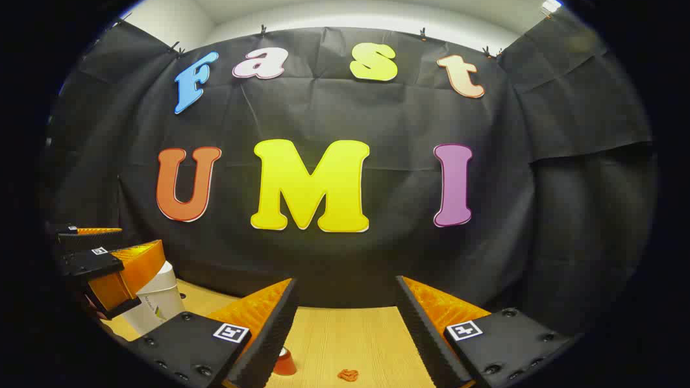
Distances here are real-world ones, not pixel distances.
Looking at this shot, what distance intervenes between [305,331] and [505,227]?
2.643ft

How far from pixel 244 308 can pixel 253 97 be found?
2.377 ft

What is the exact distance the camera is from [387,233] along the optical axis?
0.58m

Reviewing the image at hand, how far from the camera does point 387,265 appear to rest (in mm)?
602

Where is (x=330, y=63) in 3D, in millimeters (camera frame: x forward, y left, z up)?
(629, 55, 546)

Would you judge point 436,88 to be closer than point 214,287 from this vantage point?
No

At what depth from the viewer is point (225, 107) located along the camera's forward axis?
0.59 metres

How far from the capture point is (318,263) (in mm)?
586

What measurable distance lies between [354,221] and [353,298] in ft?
1.07

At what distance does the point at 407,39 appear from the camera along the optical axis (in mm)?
672

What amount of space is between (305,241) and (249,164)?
0.31 metres

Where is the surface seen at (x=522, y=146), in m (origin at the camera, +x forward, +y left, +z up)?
(0.626, -0.764, 0.224)

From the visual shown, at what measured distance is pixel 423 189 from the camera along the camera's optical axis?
0.59 m

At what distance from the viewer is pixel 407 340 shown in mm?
443

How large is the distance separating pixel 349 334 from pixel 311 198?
485 millimetres

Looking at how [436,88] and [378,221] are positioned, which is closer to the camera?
[378,221]

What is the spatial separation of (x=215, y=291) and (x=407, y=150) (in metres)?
0.90

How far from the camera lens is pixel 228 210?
569 millimetres

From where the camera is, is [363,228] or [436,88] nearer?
[363,228]

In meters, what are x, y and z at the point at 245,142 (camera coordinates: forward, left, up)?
(0.585, 0.317, 0.183)

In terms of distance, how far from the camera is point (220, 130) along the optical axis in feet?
1.91
